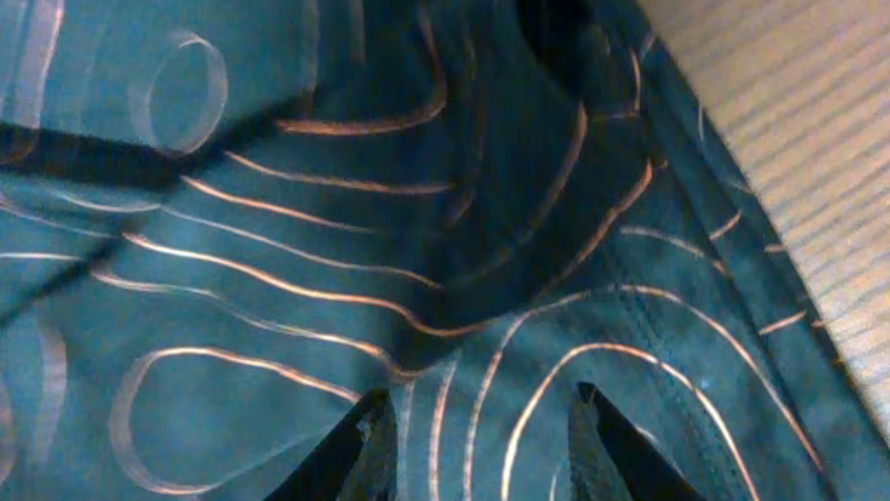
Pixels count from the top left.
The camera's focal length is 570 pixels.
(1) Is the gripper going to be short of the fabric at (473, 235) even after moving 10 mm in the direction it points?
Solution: Yes.
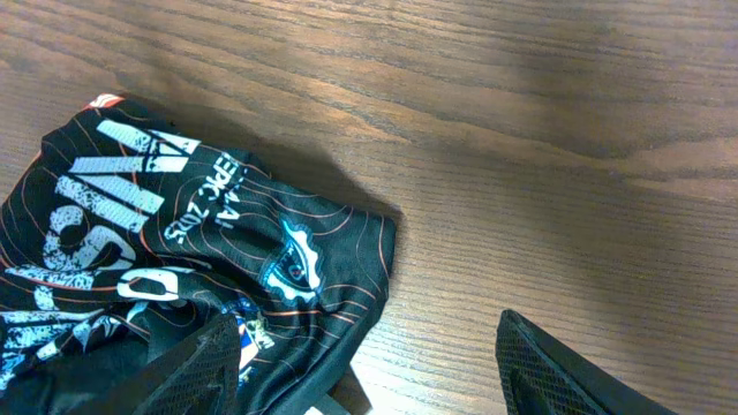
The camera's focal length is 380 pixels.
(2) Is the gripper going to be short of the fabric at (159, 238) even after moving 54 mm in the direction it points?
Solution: Yes.
